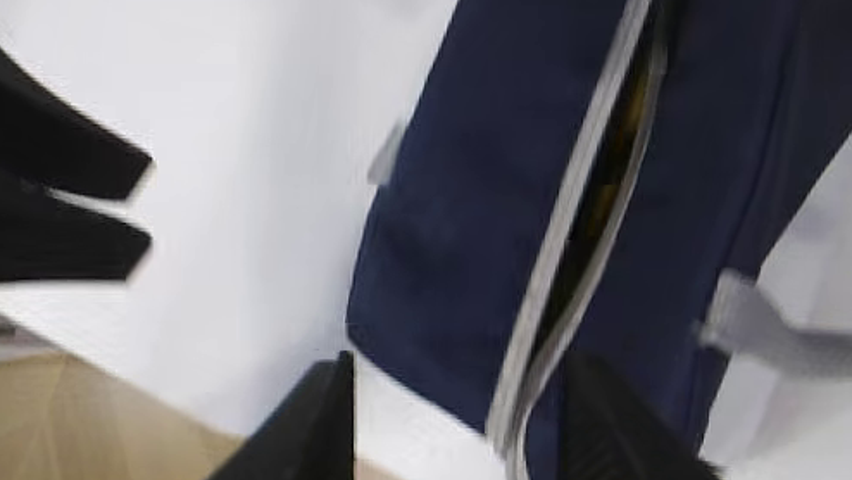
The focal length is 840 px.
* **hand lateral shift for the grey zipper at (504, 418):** 2 centimeters right
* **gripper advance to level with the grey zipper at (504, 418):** 12 centimeters
